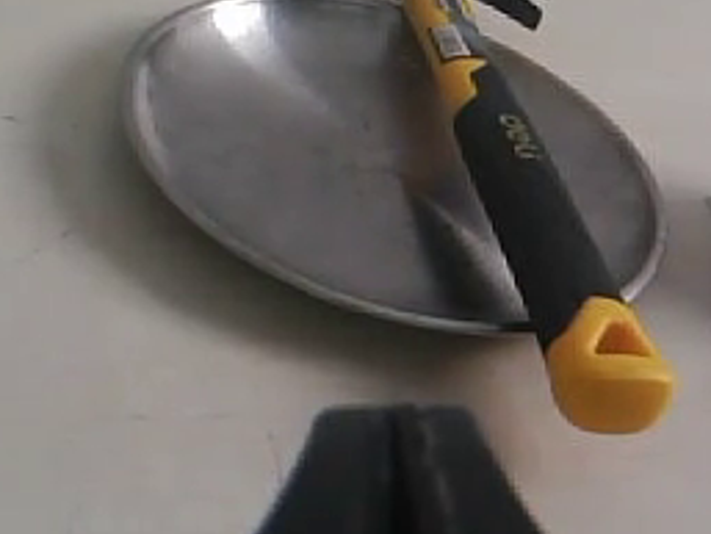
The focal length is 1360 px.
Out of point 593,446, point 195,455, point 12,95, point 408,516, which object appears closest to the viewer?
point 408,516

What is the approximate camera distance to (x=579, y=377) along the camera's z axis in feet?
1.257

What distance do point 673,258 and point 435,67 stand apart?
4.52 inches

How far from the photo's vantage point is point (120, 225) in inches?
17.21

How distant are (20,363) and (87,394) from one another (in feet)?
0.068

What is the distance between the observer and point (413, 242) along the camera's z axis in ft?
1.547

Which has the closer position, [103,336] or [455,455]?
[455,455]

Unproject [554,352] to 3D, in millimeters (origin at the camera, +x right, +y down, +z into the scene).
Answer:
(57, 24, 394)

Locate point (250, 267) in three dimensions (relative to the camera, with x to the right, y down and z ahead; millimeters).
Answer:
(-34, 0, 438)

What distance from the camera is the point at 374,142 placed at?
51.3 centimetres

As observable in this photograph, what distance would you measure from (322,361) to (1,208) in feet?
0.368

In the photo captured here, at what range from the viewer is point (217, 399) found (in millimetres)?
389

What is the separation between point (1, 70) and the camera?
48.9 cm

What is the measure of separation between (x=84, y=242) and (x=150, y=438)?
8.2 cm

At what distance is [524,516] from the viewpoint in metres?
0.098

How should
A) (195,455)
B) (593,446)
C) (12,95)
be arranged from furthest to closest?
(12,95) → (593,446) → (195,455)

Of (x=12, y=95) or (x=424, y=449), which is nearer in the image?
(x=424, y=449)

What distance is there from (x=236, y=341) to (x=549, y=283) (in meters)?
0.096

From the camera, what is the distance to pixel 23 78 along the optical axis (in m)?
0.488

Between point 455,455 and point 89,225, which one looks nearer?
point 455,455

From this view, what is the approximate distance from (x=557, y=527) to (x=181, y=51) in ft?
0.738

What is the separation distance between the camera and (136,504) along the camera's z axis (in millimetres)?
354

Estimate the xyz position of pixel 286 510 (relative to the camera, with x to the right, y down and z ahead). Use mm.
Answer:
(-5, 17, 97)
